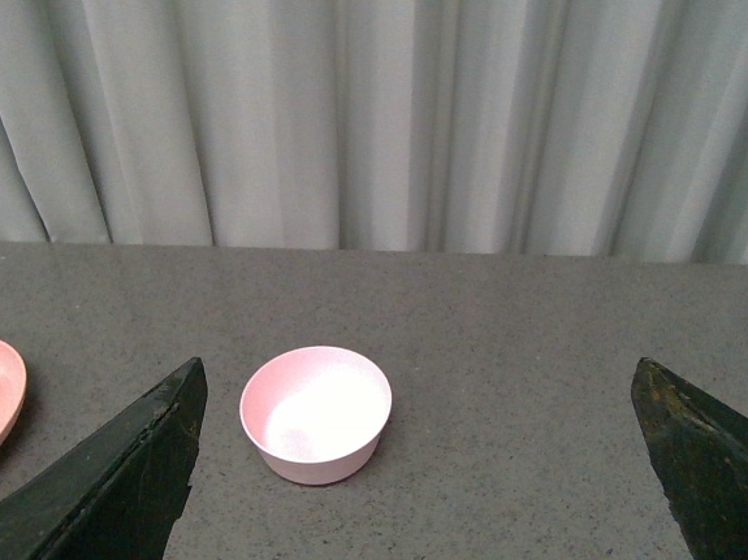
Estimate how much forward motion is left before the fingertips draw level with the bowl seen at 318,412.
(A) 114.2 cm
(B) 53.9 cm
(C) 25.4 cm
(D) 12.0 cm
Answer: C
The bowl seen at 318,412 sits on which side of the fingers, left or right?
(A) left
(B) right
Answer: A
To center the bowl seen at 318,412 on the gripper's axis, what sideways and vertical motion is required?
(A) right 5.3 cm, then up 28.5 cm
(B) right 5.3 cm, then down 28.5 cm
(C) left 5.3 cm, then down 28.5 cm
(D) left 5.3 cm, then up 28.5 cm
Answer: C
